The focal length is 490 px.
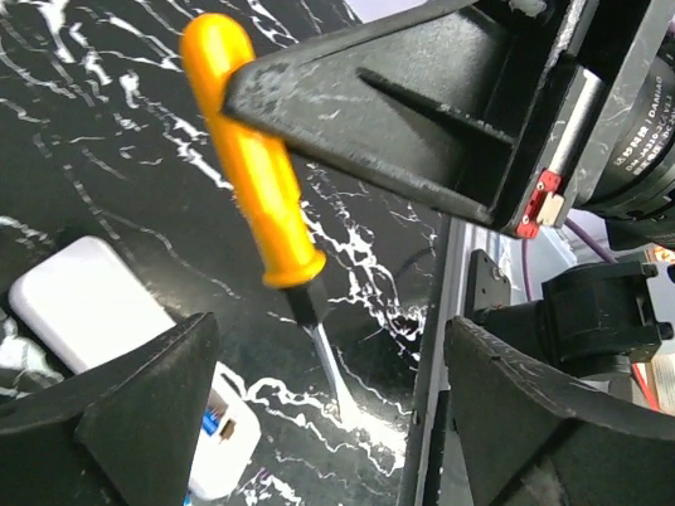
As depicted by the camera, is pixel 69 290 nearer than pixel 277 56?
No

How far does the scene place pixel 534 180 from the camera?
138mm

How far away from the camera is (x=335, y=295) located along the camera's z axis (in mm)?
350

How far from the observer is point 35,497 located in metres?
0.06

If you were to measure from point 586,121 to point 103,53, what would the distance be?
0.824ft

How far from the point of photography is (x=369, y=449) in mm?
329

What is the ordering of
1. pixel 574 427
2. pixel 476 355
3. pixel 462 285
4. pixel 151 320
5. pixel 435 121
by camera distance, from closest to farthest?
pixel 574 427
pixel 476 355
pixel 435 121
pixel 151 320
pixel 462 285

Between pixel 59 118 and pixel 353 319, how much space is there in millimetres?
220

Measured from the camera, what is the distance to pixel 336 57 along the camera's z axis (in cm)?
12.8

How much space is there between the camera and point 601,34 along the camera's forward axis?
0.14 meters

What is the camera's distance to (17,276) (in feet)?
0.68

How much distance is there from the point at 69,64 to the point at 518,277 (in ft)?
1.60

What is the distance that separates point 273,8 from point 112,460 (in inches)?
15.47

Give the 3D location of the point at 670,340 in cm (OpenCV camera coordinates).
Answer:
(23.3, 6.1, 34.1)

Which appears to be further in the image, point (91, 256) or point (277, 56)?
point (91, 256)

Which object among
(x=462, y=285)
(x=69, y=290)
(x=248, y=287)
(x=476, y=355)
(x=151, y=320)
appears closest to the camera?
(x=476, y=355)

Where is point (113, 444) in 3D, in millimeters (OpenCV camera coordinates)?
(-38, 32, 81)

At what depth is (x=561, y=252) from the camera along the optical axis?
71.7cm

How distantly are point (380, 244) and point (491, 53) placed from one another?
267 millimetres

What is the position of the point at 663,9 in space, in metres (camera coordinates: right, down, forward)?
(0.088, -0.066, 0.133)

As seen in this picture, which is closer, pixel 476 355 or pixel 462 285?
pixel 476 355

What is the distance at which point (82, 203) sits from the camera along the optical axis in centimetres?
23.8

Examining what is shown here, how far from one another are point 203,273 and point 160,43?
0.15m
